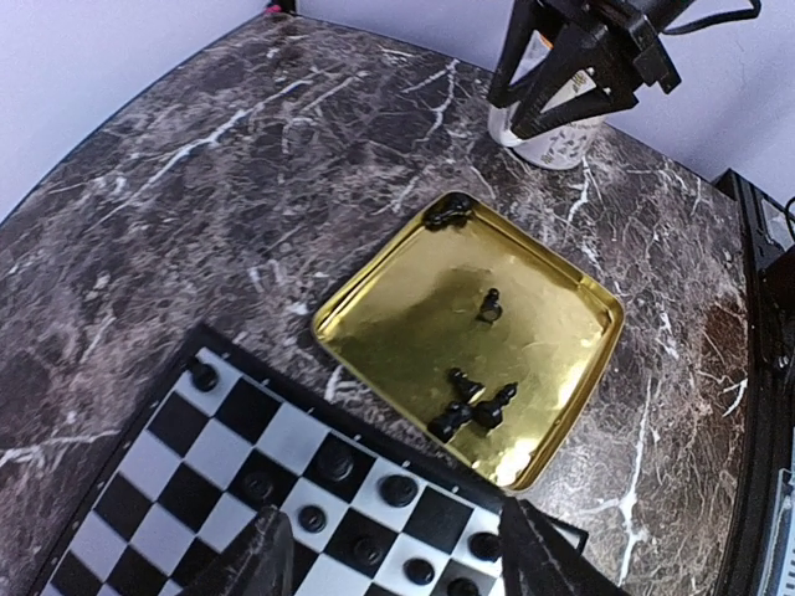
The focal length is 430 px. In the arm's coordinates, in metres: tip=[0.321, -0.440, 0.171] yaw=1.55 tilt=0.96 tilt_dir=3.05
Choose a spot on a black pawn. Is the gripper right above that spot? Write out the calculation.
Black pawn: at (203, 373)
Spot straight below the gripper: (370, 528)
Gap right in the picture ≈ -0.103 m
Gap up in the picture ≈ 0.084 m
Picture right, in the arm's axes = (cos(yaw), sin(yaw)) = (cos(1.55), sin(1.55)) = (0.021, 1.000)
Picture up, in the arm's axes = (-sin(yaw), cos(yaw)) = (-1.000, 0.021)
Move = gap right * picture right + gap up * picture up = -0.103 * (0.021, 1.000) + 0.084 * (-1.000, 0.021) = (-0.086, -0.101) m
Goal = tip + move = (0.321, -0.440) + (-0.086, -0.101) = (0.235, -0.541) m
Distance to move = sqrt((-0.086)^2 + (-0.101)^2) = 0.133 m
Lined up (within 0.02 m)? 0.133 >= 0.02, so no
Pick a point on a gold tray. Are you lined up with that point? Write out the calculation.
Gold tray: at (401, 323)
Spot straight below the gripper: (370, 528)
Gap right in the picture ≈ 0.020 m
Gap up in the picture ≈ 0.132 m
Picture right, in the arm's axes = (cos(yaw), sin(yaw)) = (cos(1.55), sin(1.55)) = (0.021, 1.000)
Picture up, in the arm's axes = (-sin(yaw), cos(yaw)) = (-1.000, 0.021)
Move = gap right * picture right + gap up * picture up = 0.020 * (0.021, 1.000) + 0.132 * (-1.000, 0.021) = (-0.132, 0.023) m
Goal = tip + move = (0.321, -0.440) + (-0.132, 0.023) = (0.189, -0.417) m
Distance to move = sqrt((-0.132)^2 + 0.023^2) = 0.134 m
Lined up (within 0.02 m)? 0.134 >= 0.02, so no
